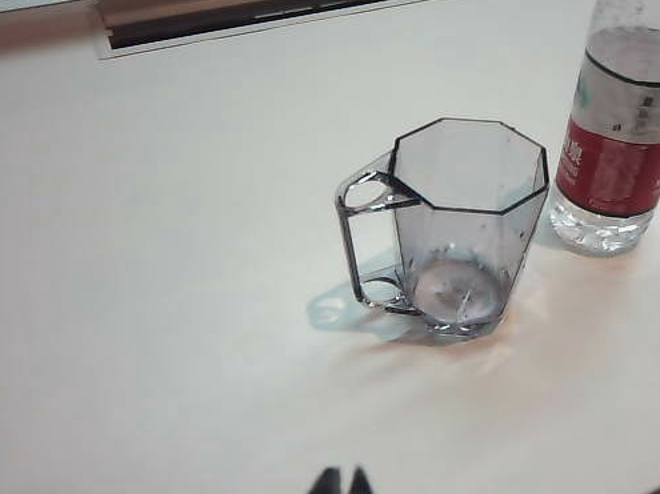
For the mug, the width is 10 cm.
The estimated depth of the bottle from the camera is 30 cm.
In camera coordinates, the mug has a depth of 34 cm.
